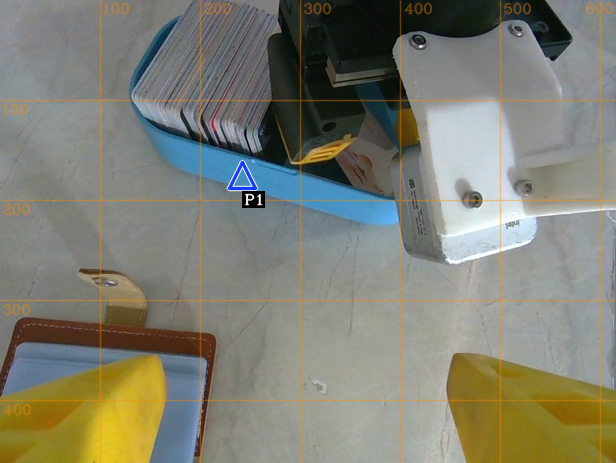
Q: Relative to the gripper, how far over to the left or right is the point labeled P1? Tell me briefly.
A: Probably 3.5 cm to the left.
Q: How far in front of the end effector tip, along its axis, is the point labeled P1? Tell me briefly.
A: 14.0 cm along the approach axis.
